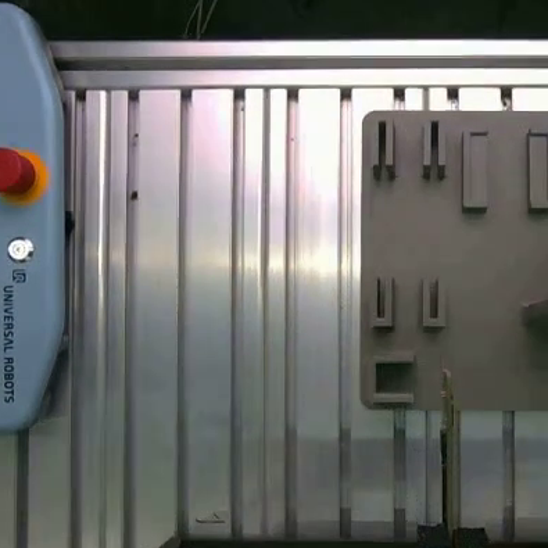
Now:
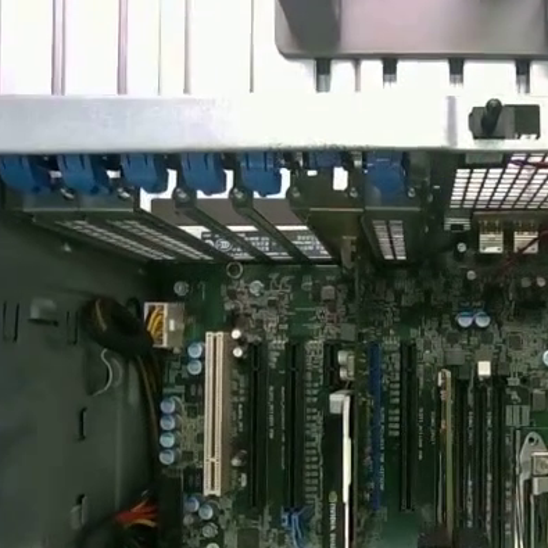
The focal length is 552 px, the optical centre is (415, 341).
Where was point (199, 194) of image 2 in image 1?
out of view
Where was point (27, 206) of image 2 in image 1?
out of view
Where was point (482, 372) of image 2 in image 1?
out of view
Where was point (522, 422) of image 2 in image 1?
out of view
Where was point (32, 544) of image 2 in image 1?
out of view
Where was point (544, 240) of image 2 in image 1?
out of view
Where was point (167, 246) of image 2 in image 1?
out of view
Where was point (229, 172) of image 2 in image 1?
out of view
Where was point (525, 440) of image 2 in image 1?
out of view
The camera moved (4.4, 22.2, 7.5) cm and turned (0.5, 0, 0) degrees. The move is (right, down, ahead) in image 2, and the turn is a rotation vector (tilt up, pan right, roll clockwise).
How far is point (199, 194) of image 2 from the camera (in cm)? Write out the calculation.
In image 1: out of view, so can't triangulate
Depth by eye ≈ 19.4 cm
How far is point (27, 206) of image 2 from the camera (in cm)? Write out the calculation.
In image 1: out of view, so can't triangulate
Depth by eye ≈ 19.3 cm
